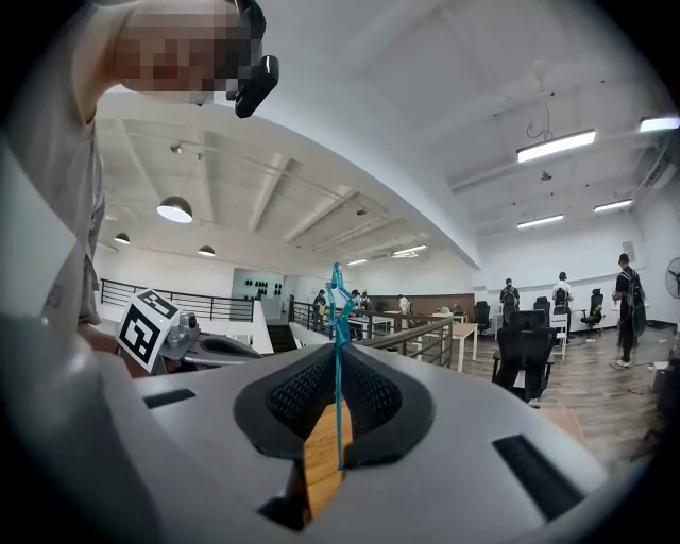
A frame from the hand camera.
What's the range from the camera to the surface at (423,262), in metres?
around 5.60 meters

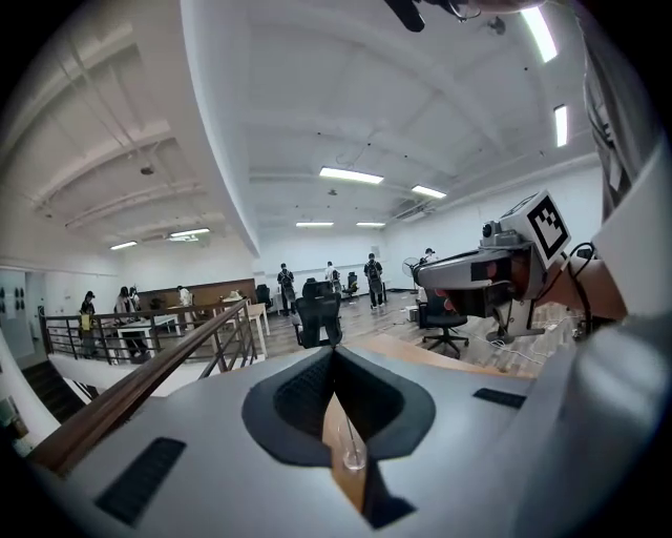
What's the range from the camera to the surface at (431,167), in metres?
around 3.29 meters

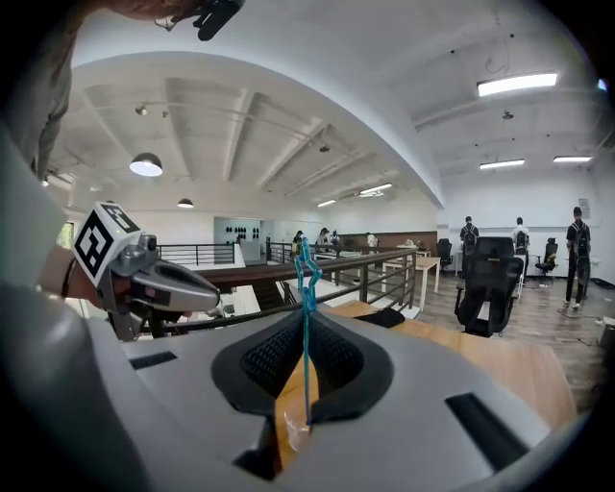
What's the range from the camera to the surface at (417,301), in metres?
around 2.25 meters

